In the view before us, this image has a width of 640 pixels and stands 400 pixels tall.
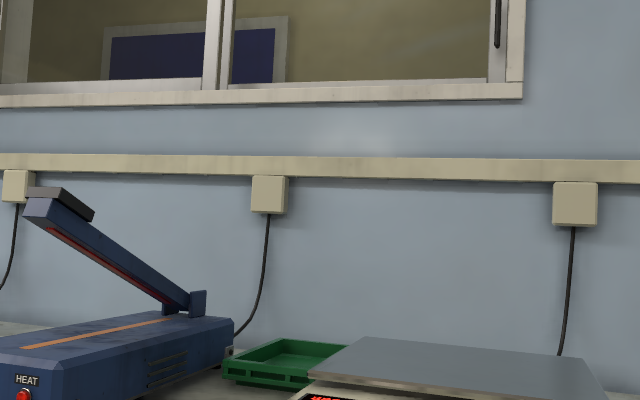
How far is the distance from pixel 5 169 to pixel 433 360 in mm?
1108

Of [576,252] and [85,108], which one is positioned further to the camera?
[85,108]

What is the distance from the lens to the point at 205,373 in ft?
3.287

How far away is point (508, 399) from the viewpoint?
25.30 inches

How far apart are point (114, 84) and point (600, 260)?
1.077 metres

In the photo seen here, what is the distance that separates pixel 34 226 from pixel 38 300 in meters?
0.170

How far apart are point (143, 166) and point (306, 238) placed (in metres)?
0.394

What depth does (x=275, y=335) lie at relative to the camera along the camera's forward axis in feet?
3.975

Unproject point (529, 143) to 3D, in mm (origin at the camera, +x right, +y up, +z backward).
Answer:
(376, 101, -1095)

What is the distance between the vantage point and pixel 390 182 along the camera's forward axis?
1.165 meters

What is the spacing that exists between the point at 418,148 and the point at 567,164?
0.866 ft

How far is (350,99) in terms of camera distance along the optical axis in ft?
3.900

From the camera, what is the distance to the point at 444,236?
1127 millimetres

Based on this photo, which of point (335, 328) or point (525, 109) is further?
point (335, 328)

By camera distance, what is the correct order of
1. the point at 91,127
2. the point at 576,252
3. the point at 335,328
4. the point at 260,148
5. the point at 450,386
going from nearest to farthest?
1. the point at 450,386
2. the point at 576,252
3. the point at 335,328
4. the point at 260,148
5. the point at 91,127

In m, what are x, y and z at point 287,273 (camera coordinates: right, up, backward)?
(-0.065, -0.146, -1.214)

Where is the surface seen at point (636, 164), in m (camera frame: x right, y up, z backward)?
(0.530, 0.059, -1.020)

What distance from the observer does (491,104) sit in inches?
44.08

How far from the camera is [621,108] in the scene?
1054 mm

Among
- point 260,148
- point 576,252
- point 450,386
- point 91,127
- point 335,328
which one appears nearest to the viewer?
point 450,386

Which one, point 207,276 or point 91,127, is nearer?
point 207,276

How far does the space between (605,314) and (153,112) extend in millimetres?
980

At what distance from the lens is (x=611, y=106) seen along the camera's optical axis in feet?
3.473
